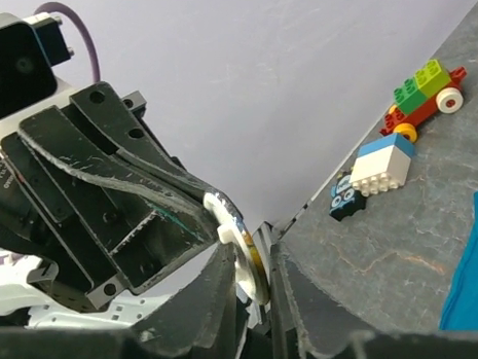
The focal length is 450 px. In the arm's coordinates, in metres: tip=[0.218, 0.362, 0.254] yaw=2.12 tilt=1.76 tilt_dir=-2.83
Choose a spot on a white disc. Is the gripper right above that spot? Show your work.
White disc: at (240, 242)
Where the gripper would land: (254, 250)
Gap right in the image ≈ -0.001 m
Gap up in the image ≈ -0.001 m
Image right, in the arm's axes = (cos(yaw), sin(yaw)) = (cos(2.12), sin(2.12)) = (-0.522, 0.853)
Image up, in the arm's axes = (-sin(yaw), cos(yaw)) = (-0.853, -0.522)
Move = gap right × image right + gap up × image up = -0.001 × (-0.522, 0.853) + (-0.001) × (-0.853, -0.522) = (0.001, 0.000) m
Goal = tip + move = (0.218, 0.362) + (0.001, 0.000) = (0.219, 0.362) m
Length of the move = √(0.001² + 0.000²) = 0.001 m
Lined up (within 0.02 m)? 0.001 < 0.02, so yes
